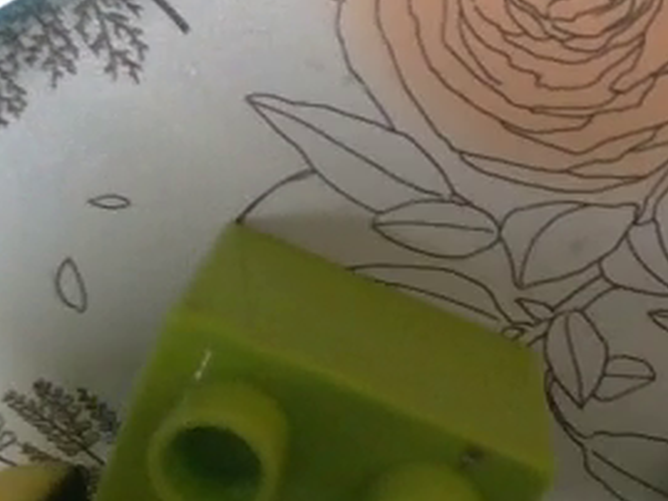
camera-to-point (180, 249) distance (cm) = 9.2
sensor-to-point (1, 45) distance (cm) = 8.7
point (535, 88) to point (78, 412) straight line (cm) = 5.5
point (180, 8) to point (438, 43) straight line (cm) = 2.3
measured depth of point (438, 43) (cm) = 8.1
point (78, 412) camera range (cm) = 10.0
